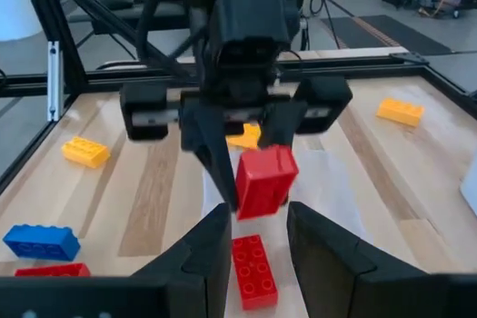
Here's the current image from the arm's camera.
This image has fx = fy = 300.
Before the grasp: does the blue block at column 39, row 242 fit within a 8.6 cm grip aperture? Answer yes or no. Yes.
